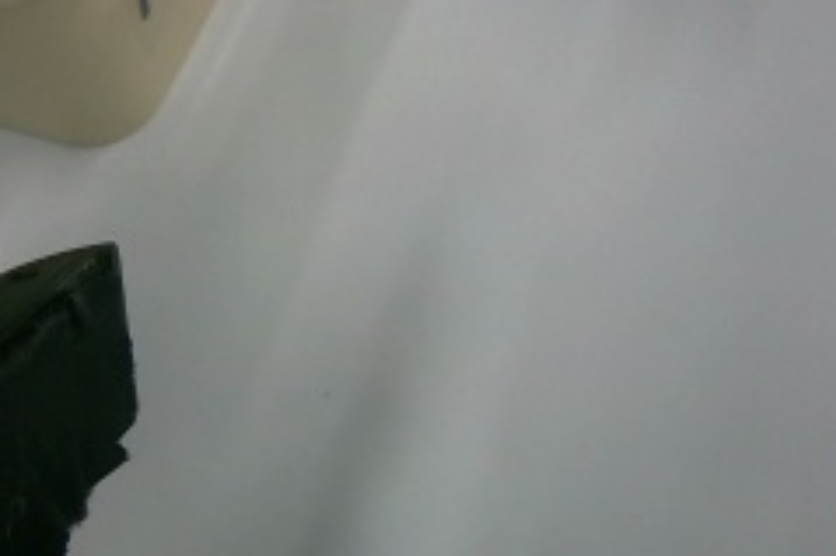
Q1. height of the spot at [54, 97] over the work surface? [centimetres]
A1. Around 3.2 cm

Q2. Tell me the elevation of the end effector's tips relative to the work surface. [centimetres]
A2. Around 13.9 cm

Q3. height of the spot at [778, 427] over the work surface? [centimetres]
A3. Around 0.0 cm

